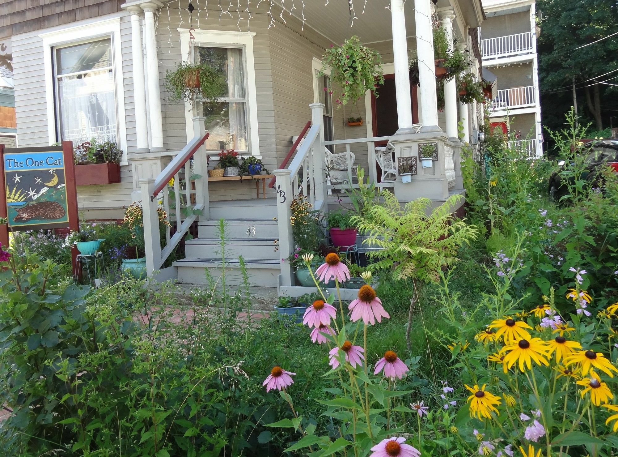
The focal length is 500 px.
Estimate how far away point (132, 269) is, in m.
5.703
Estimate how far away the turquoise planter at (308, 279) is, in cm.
487.9
